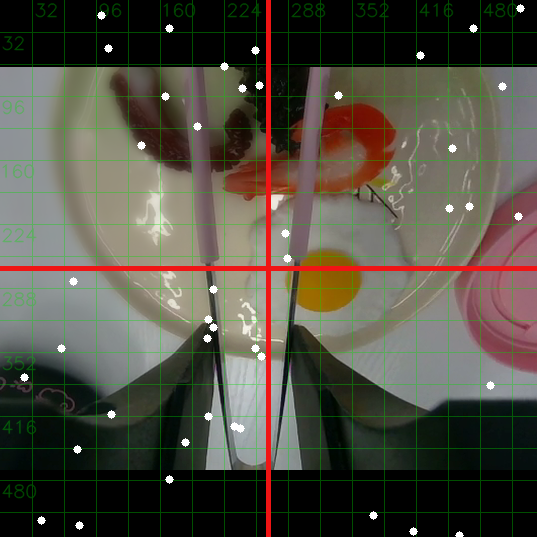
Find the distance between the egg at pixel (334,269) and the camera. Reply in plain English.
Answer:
Roughly 20.9 centimetres from the viewpoint.
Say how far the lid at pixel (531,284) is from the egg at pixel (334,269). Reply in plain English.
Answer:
Straight line: 10.8 centimetres.
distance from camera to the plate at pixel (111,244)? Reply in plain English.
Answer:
22.2 centimetres.
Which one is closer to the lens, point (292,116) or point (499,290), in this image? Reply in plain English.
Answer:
Point (292,116), it seems.
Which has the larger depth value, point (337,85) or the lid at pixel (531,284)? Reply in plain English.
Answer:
The lid at pixel (531,284) is the farther one.
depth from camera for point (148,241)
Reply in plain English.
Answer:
Estimated at 21.8 centimetres.
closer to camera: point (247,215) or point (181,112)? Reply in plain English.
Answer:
Point (181,112) sits closer.
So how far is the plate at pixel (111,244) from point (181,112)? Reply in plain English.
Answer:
Estimated: 8.8 centimetres.
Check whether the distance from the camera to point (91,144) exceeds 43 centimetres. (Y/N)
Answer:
N
